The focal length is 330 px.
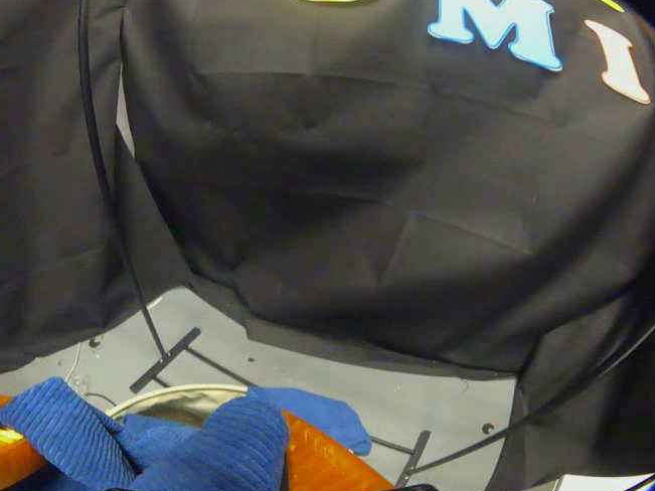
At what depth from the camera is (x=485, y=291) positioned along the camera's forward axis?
0.787m

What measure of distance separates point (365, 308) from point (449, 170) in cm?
47.1

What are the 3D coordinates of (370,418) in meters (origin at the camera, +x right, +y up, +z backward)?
(0.139, -0.521, -0.753)

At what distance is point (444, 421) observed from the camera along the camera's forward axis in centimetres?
75.9

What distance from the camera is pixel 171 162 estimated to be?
0.813 m

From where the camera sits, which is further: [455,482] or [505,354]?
[505,354]

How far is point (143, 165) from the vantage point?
0.829 m

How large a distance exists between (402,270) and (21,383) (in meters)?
1.278

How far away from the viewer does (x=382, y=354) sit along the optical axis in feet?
3.047

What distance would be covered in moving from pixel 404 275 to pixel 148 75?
3.104ft

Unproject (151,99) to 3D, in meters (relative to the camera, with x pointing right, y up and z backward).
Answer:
(-0.469, 0.489, -0.724)

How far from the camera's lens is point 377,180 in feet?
2.460

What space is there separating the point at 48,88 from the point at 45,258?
0.588 m

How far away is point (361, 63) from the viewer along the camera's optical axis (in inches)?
25.03

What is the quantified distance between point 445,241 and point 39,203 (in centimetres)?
110.4

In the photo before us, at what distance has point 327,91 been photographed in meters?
0.678

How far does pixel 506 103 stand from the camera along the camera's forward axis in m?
0.598

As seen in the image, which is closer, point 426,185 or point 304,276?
point 426,185

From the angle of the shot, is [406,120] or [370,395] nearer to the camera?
[406,120]

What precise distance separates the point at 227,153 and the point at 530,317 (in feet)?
3.264

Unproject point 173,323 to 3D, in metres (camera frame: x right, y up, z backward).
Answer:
(-0.484, -0.280, -0.908)
